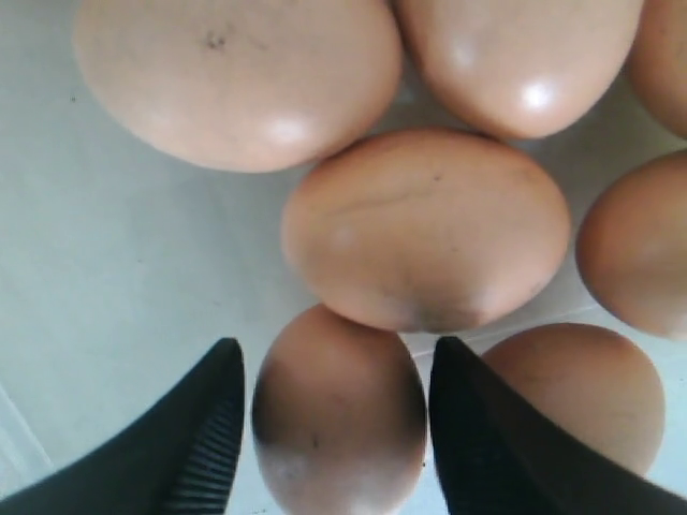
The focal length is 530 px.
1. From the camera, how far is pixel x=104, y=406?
15.5 centimeters
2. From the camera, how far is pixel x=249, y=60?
8.5 centimeters
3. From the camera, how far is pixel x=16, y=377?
15.1 centimeters
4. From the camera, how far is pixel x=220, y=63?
8.5 centimeters
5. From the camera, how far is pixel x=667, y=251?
10.6 centimeters
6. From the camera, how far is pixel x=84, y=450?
16.0 centimeters
